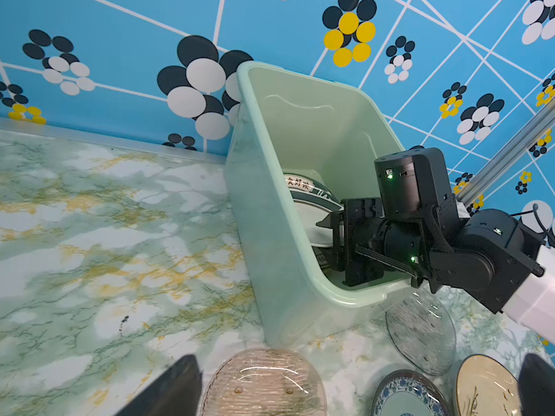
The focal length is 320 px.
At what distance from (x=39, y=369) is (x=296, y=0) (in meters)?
0.49

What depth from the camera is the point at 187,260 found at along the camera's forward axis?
0.49 meters

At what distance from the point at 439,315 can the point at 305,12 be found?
0.55 metres

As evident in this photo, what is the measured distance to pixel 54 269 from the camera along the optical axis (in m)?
0.44

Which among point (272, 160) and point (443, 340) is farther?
point (443, 340)

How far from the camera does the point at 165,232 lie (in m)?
0.51

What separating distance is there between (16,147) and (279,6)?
38.7 cm

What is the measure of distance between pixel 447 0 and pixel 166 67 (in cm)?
45.6

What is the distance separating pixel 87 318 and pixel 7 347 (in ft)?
0.19

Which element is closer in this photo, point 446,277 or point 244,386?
point 446,277

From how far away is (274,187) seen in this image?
365 millimetres

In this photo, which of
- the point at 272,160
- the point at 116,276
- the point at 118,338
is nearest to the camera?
the point at 272,160

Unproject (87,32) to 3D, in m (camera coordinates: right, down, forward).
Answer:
(-0.236, -0.215, 0.478)

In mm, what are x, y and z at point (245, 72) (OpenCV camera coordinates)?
(-40, -176, 457)

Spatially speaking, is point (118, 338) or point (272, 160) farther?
point (118, 338)

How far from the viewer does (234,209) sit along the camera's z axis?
549 mm

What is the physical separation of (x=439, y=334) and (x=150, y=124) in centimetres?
60.4

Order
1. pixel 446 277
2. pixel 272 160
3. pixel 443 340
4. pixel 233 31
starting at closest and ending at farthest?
pixel 446 277, pixel 272 160, pixel 233 31, pixel 443 340

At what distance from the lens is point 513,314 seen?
10.40 inches

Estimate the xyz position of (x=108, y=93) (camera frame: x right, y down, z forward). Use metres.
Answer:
(-0.240, -0.161, 0.545)

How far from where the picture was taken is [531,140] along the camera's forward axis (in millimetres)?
702

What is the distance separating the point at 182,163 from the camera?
0.59 metres

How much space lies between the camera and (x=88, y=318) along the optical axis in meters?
0.42
